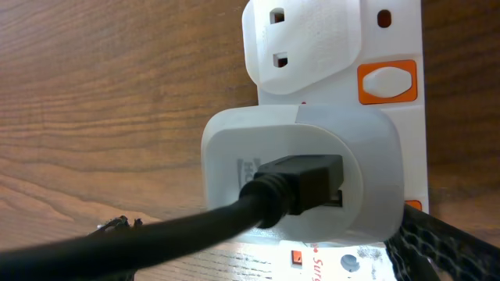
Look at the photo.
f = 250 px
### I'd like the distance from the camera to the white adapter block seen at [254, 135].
Approximately 0.082 meters

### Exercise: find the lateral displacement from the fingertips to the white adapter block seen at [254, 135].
Right: 0.002 meters

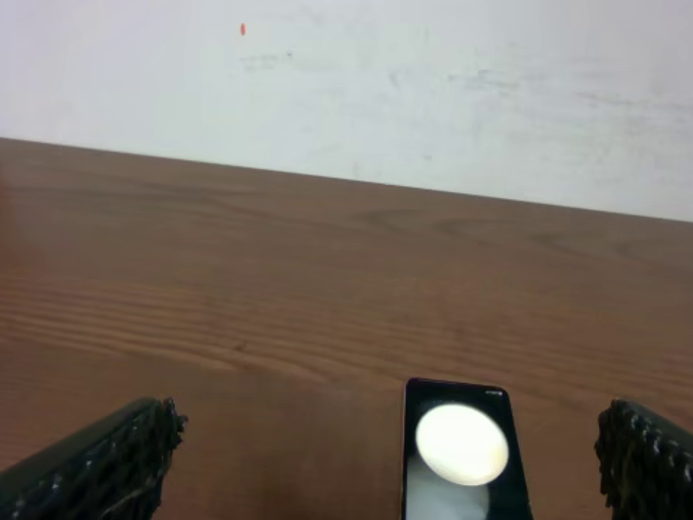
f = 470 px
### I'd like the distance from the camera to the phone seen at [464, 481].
Approximately 0.255 meters

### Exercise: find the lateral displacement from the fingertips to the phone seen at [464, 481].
Right: 0.042 meters

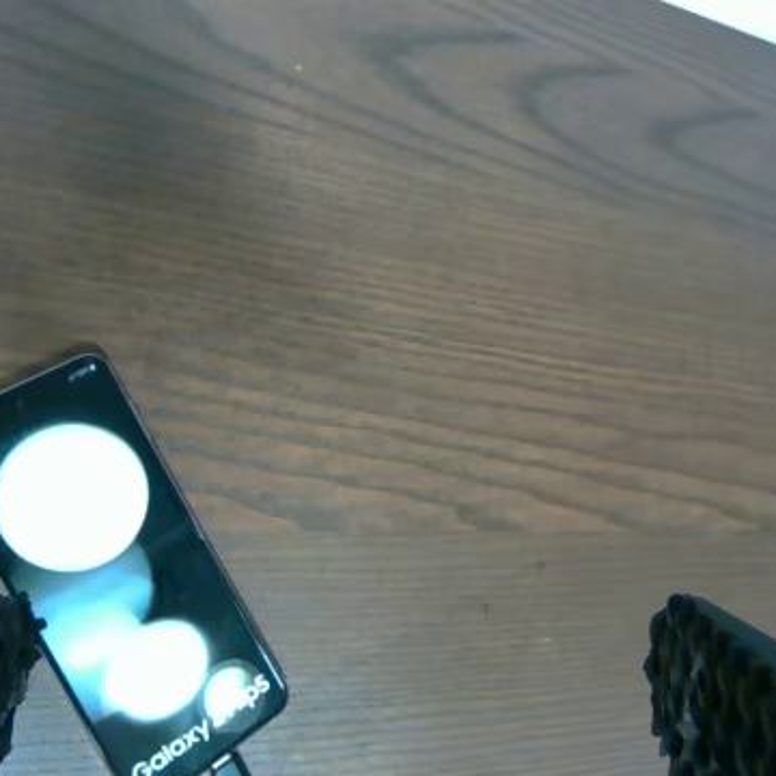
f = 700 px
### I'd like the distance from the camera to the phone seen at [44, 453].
Approximately 0.263 meters

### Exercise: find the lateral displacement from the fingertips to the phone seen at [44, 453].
Left: 0.112 meters

